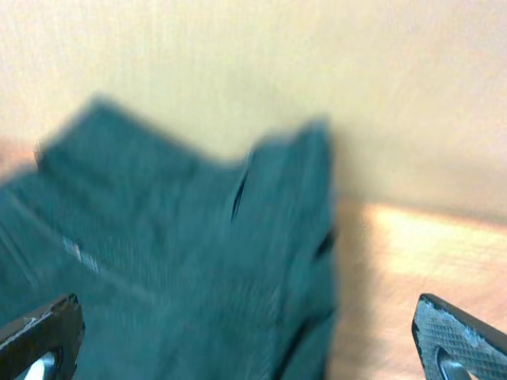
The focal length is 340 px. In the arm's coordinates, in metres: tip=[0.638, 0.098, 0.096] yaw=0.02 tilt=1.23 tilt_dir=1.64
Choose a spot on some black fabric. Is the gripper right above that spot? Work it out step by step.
Black fabric: pixel (183, 238)
Spot straight below the gripper: (263, 367)
Offset right in the picture ≈ -0.046 m
Offset up in the picture ≈ 0.076 m
Picture right, in the arm's axes = (cos(yaw), sin(yaw)) = (cos(0.02), sin(0.02)) = (1.000, 0.020)
Picture up, in the arm's axes = (-sin(yaw), cos(yaw)) = (-0.020, 1.000)
Move = offset right × picture right + offset up × picture up = -0.046 × (1.000, 0.020) + 0.076 × (-0.020, 1.000) = (-0.048, 0.075) m
Target = tip + move = (0.638, 0.098) + (-0.048, 0.075) = (0.590, 0.173) m
Distance to move = √((-0.048)² + 0.075²) = 0.089 m
Lined up (within 0.02 m)? 0.089 ≥ 0.02, so no
